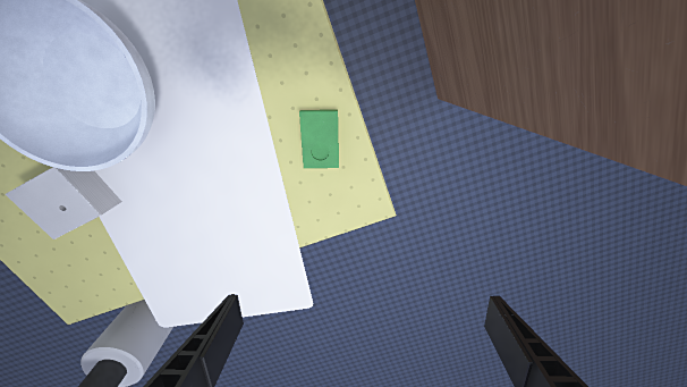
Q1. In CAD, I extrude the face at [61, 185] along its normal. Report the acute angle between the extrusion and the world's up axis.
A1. 1°

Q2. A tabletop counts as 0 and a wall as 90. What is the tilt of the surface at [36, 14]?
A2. 50°

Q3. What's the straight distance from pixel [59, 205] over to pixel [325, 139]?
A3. 30.2 centimeters

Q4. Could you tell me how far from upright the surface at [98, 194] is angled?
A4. 0°

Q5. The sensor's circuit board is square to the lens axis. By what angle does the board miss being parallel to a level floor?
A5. 25°

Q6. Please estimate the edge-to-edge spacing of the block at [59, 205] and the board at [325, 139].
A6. 23.1 centimeters

